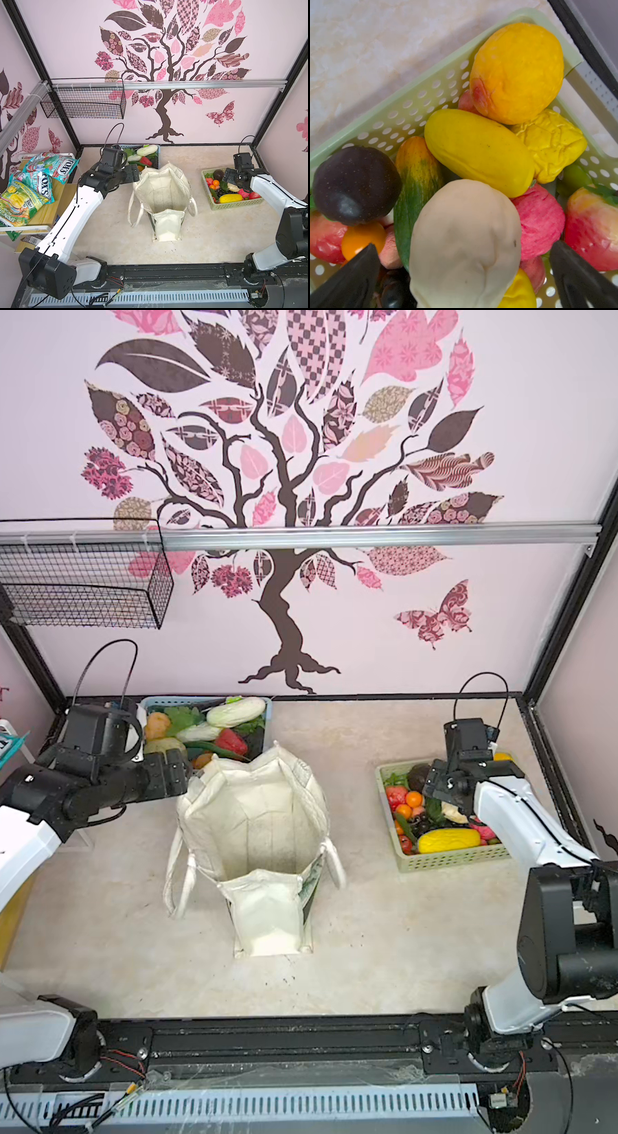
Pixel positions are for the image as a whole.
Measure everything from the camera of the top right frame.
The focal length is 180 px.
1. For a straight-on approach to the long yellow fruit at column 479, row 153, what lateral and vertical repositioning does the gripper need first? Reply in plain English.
You point straight at the long yellow fruit at column 479, row 153 after moving 1.2cm right and 2.6cm up.
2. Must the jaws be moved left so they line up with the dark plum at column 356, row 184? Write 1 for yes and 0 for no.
1
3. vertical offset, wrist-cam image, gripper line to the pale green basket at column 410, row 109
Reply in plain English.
In the tool frame, the up-or-down offset from the tool line to the pale green basket at column 410, row 109 is 4.6cm up.
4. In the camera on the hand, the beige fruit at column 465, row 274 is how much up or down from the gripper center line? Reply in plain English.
In the wrist view, the vertical jog that puts the tool tip in line with the beige fruit at column 465, row 274 is 0.4cm down.
